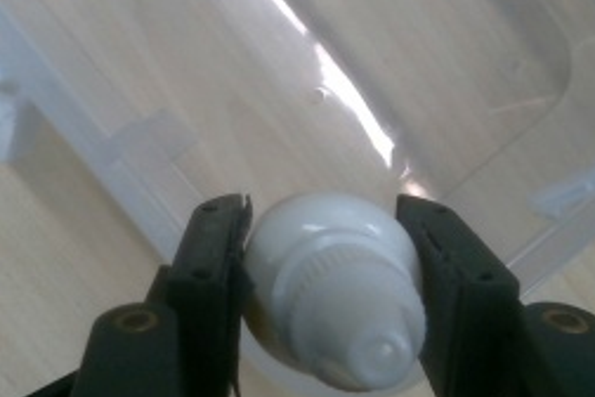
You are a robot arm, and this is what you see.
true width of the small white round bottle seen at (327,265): 1.0 in.
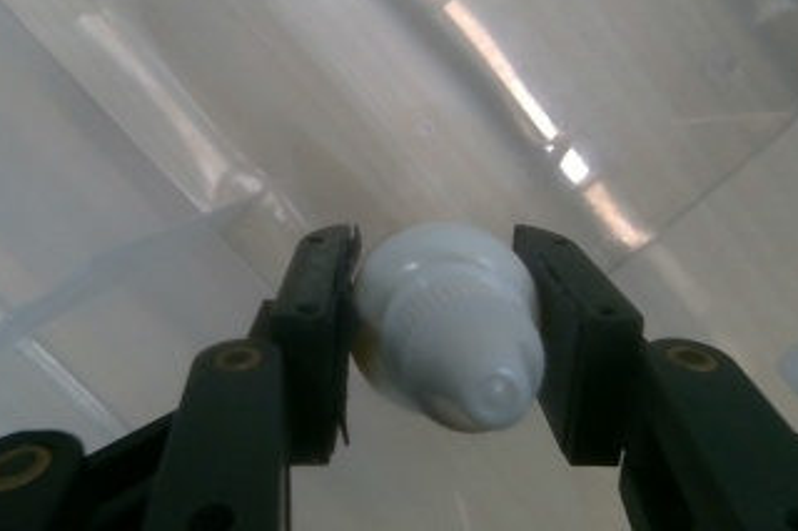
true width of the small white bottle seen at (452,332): 1.1 in.
